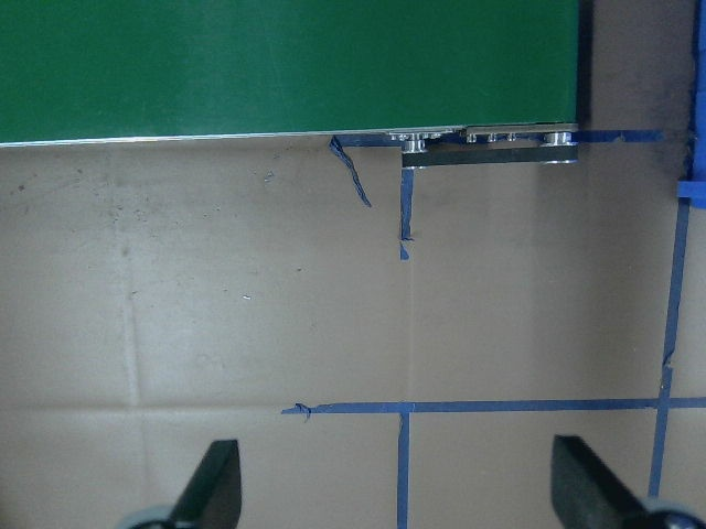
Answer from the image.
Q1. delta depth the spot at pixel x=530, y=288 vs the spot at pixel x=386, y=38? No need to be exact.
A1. ~102mm

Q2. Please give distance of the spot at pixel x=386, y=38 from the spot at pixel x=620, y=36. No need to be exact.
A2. ~208mm

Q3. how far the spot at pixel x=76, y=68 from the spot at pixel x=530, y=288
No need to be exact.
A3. ~395mm

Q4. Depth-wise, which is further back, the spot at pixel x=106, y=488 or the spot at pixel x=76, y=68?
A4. the spot at pixel x=106, y=488

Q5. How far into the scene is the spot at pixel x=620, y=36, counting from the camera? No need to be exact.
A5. ~417mm

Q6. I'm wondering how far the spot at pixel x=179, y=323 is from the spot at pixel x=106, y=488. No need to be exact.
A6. ~183mm

